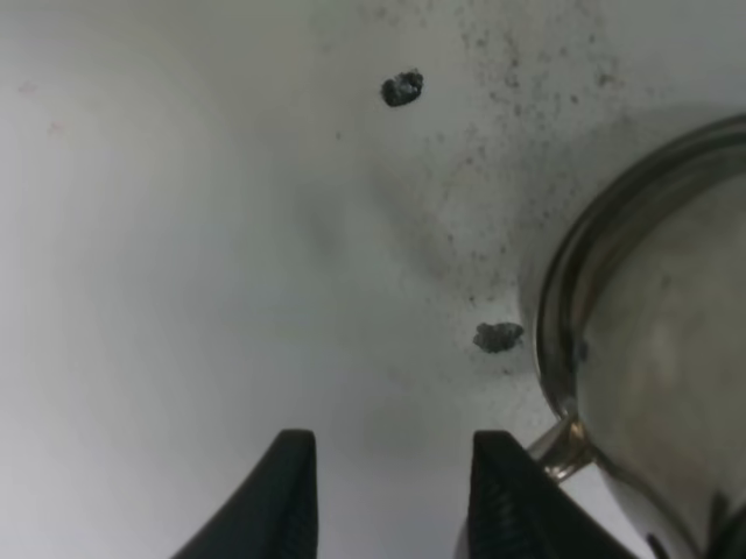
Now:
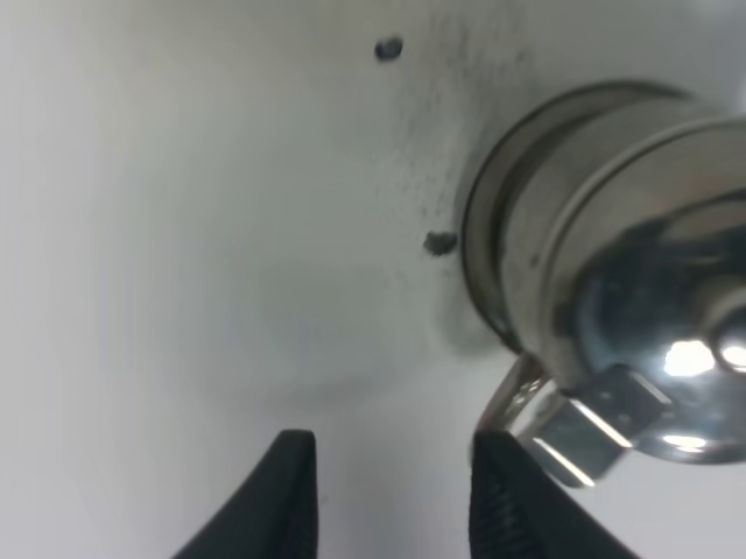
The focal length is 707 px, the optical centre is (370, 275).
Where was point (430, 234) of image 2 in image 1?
[482, 326]
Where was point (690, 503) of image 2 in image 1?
out of view
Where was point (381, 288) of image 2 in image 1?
[421, 395]
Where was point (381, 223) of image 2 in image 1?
[414, 315]
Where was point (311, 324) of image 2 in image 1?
[333, 441]
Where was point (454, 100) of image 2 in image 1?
[504, 147]
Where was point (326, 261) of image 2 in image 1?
[344, 366]
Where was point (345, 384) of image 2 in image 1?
[384, 509]
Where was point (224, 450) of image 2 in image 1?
out of view
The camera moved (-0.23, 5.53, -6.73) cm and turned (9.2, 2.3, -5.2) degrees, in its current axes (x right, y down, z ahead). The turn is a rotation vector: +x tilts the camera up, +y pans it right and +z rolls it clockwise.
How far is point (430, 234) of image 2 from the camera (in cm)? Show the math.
In image 1: (482, 326)
Lens distortion: small
With the camera's turn undone = (482, 326) rotated by (-9.2, -2.3, 5.2) degrees = (445, 451)
Disparity in y = 451 - 234 = 217 px
Pixels from centre = 451 - 275 = 176 px
Depth = (focal length × move down - pixels from centre × move ahead) / disparity = (707 × 5.53 - 176 × (-6.73)) / 217 = (3909.71 - (-1184.48)) / 217 = 5094.19 / 217 = 23.5 cm
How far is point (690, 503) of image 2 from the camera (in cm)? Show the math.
In image 1: out of view, so can't triangulate
Estimated depth ≈ 24.7 cm
